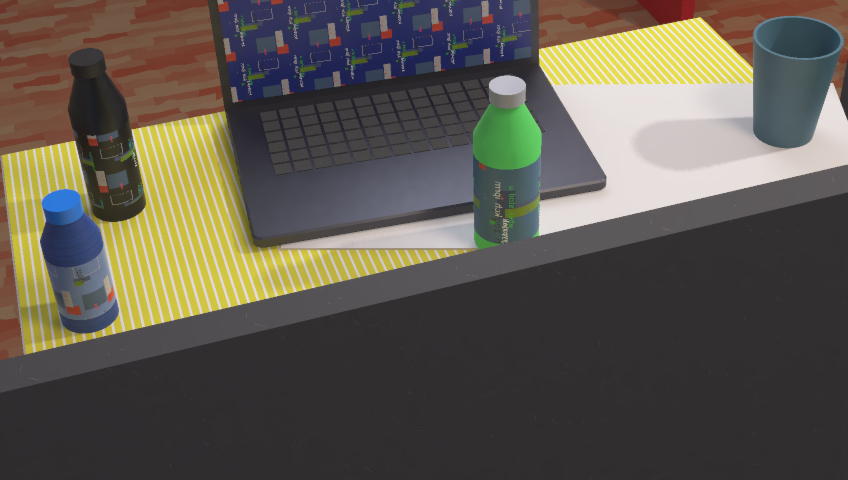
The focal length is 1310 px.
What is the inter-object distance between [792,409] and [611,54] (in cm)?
75.5

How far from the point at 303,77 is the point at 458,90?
0.516 feet

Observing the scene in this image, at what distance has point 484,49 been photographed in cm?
135.0

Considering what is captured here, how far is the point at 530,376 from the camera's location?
63.2 centimetres

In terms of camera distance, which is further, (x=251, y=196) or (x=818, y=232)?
(x=251, y=196)

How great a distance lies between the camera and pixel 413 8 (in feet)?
4.29

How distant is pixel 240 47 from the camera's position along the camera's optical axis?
4.227ft

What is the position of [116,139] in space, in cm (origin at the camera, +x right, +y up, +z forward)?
(-27.1, 8.9, 115.6)

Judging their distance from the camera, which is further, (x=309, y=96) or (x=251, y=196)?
(x=309, y=96)

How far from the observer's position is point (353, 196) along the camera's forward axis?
1.20 meters

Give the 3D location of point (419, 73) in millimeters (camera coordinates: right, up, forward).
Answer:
(-5, 171, 1347)

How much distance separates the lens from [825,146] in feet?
4.12

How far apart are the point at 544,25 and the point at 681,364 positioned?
2562mm

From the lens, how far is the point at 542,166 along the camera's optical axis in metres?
1.23

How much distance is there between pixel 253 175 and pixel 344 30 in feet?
0.60

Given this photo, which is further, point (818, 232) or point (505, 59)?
point (505, 59)

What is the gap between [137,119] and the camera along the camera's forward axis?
2886 mm
